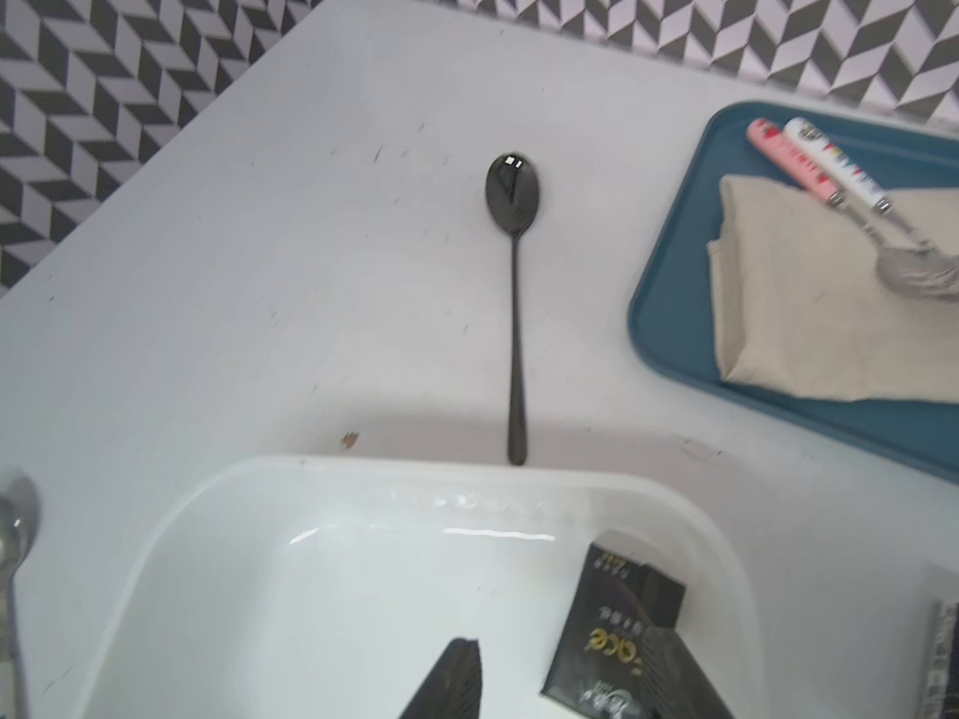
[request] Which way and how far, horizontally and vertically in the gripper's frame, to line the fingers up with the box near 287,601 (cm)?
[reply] Left by 12.8 cm; down by 10.0 cm
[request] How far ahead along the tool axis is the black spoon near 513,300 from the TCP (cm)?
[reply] Approx. 21.2 cm
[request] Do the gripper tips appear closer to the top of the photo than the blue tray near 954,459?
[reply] No
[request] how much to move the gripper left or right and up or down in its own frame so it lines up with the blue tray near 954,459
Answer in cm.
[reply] Right by 21.1 cm; down by 3.2 cm
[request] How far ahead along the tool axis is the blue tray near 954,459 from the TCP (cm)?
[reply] Approx. 11.9 cm
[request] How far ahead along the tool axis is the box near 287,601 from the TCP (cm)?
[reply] Approx. 9.3 cm
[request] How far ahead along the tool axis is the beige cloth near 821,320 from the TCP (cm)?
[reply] Approx. 16.0 cm
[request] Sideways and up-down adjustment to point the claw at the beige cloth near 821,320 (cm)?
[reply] Right by 15.2 cm; up by 2.2 cm
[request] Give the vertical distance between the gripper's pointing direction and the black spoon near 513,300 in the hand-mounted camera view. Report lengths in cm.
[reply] Up by 1.8 cm
